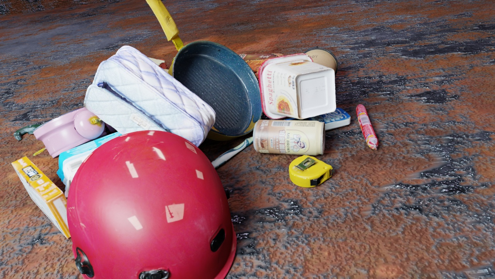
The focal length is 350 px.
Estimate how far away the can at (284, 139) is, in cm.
60.3
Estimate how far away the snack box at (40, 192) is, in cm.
53.3
